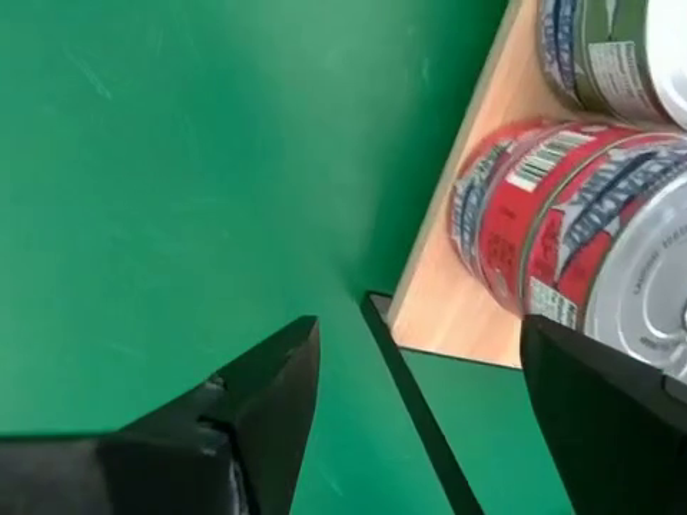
1. Order point (505, 199) and point (461, 212) by distance to the camera: which is closest? Tell me briefly.
Between point (461, 212) and point (505, 199), the nearer to the camera turns out to be point (505, 199).
2. What's the distance to point (105, 395) from the camera position? Tell me briefly.
The z-distance from the camera to point (105, 395) is 25.5 centimeters.
3. Can you measure point (179, 158) to point (587, 417)? Tell me briefly.
The 3D distance between point (179, 158) and point (587, 417) comes to 19.8 centimeters.
4. Range to point (179, 158)? Tell me briefly.
Looking through the camera, point (179, 158) is about 21.9 centimeters away.
5. Distance between point (608, 73) and point (105, 395) please
Tell me briefly.
As the crow flies, point (608, 73) to point (105, 395) is 27.5 centimeters.
6. In this picture, how far from the camera is point (608, 73)? Tell me briefly.
Looking through the camera, point (608, 73) is about 15.3 centimeters away.
7. Taking depth into account, what's the distance between point (505, 199) and point (521, 301)? Tell me briefly.
Point (505, 199) and point (521, 301) are 3.7 centimeters apart.
8. farther from camera: point (521, 301) or point (587, 417)? Tell me briefly.
Of point (521, 301) and point (587, 417), the one farther from the camera is point (521, 301).
